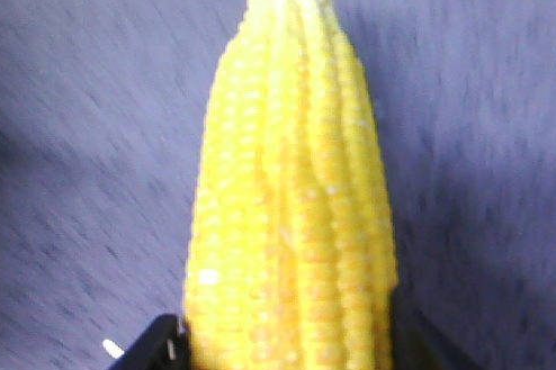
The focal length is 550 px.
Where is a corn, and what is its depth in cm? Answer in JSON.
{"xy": [292, 279], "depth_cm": 10.0}
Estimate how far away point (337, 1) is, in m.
0.211
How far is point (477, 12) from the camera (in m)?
0.198
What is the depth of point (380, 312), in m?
0.105
